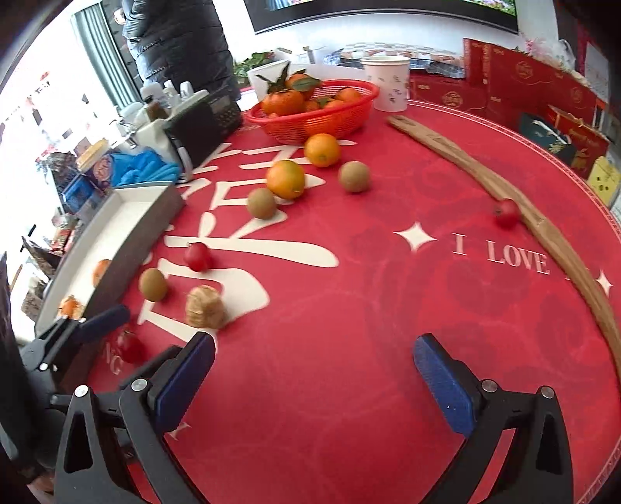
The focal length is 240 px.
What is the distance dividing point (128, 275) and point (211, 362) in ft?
0.54

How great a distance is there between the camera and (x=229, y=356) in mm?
131

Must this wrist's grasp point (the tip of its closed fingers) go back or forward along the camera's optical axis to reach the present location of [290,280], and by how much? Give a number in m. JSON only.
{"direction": "forward", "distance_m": 0.023}

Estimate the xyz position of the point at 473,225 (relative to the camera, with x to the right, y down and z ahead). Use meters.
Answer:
(0.117, -0.029, 0.144)

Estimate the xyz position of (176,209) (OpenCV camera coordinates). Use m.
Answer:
(-0.150, -0.062, 0.228)

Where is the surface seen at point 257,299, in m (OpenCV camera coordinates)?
(-0.035, 0.022, 0.150)

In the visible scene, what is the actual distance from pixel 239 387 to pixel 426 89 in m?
1.35

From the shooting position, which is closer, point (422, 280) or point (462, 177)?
point (422, 280)

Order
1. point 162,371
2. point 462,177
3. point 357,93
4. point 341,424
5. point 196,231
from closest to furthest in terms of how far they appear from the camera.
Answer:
point 162,371, point 341,424, point 462,177, point 196,231, point 357,93

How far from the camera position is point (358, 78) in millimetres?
312

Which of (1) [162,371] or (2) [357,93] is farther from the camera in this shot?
(2) [357,93]

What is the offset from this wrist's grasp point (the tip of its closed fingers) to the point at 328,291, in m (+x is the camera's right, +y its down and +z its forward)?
(0.008, -0.021, 0.013)

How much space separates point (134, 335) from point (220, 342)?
0.08 m

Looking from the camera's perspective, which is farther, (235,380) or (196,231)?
(196,231)

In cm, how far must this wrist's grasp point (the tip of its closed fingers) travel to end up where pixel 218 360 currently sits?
6.3

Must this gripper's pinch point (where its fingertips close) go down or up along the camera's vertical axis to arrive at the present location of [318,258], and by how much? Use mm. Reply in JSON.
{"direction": "up", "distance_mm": 41}

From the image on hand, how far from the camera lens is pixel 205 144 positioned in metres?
0.30

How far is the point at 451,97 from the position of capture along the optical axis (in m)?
0.83

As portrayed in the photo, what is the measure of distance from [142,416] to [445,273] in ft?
0.53

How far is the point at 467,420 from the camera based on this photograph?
0.174 feet

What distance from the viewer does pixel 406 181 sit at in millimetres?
185

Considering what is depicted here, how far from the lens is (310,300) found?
14.1 cm

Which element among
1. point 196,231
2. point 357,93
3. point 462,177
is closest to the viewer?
point 462,177

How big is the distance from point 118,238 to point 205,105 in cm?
23.3

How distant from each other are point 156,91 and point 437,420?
1.537 feet

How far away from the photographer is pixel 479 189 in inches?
6.41

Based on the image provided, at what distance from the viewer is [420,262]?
13.9cm
